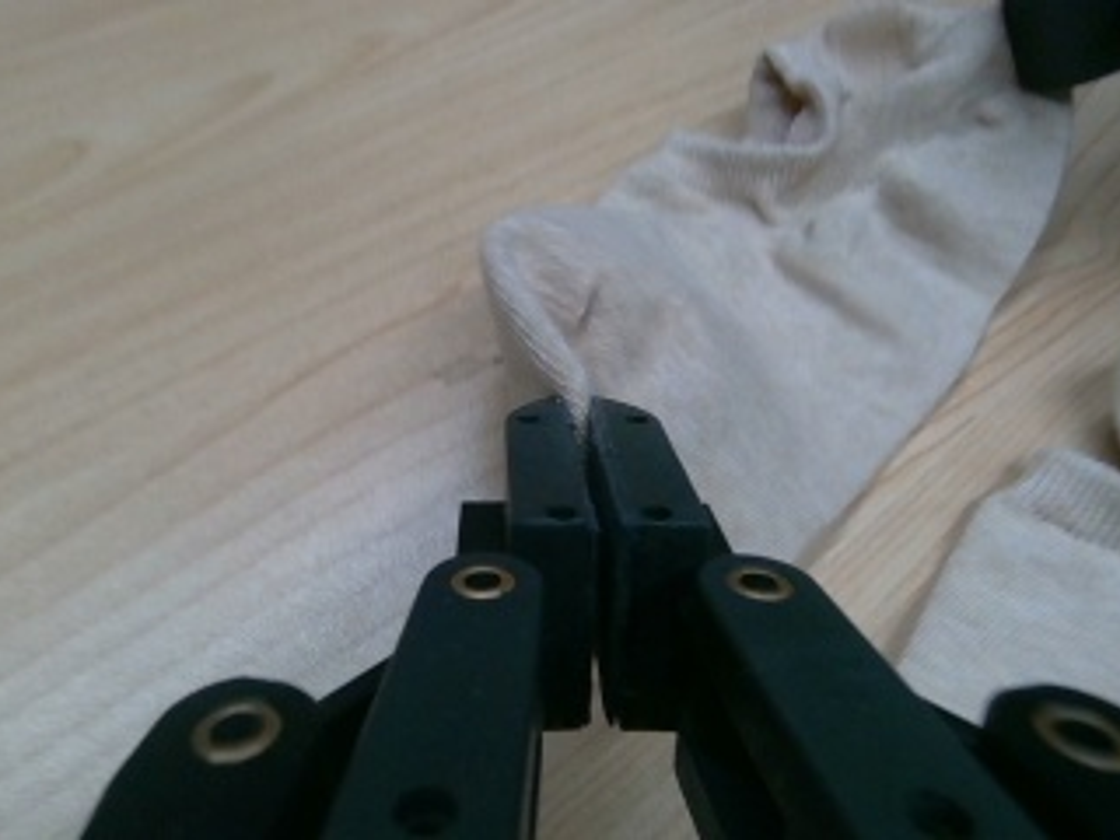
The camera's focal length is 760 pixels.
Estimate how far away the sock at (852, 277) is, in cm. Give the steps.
Actual span ~ 7.7 cm
Edge pixels: (685, 133), (958, 369)
Span in pixels = sqrt((958 - 685)**2 + (369 - 133)**2) = 361 px
Depth = focal length * actual span / span in pixels = 760 * 7.7 / 361 = 16.2 cm
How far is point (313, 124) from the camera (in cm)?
19.1
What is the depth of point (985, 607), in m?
0.124
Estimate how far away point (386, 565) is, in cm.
12.5
